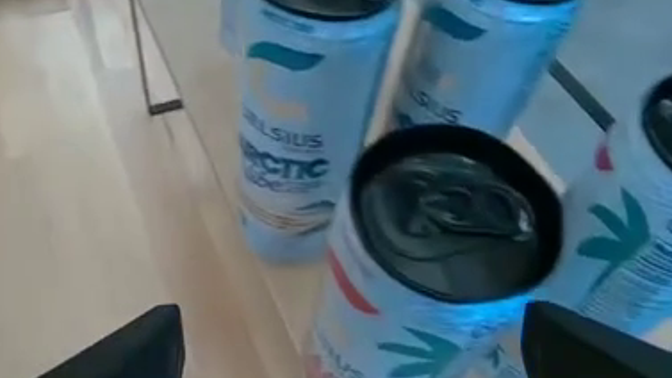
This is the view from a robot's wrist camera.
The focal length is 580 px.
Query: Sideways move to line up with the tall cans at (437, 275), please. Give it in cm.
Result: Right: 2.4 cm.
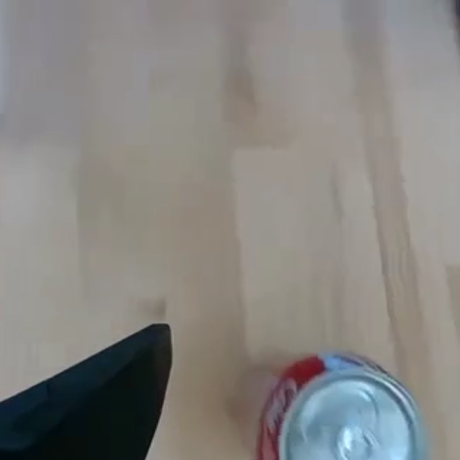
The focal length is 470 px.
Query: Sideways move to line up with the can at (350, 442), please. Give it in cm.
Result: Right: 1.6 cm.
